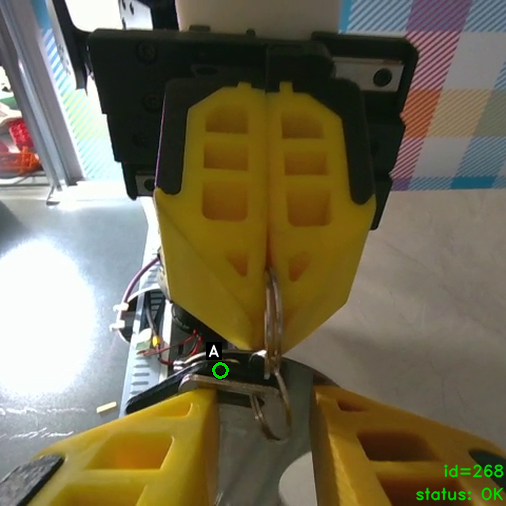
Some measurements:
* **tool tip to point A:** 1.3 centimeters.
